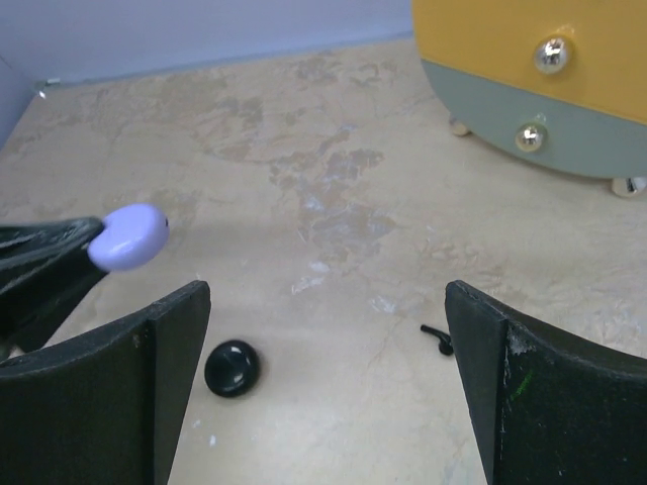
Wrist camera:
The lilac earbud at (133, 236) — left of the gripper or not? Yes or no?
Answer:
yes
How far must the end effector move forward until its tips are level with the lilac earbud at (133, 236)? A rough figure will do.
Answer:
about 7 cm
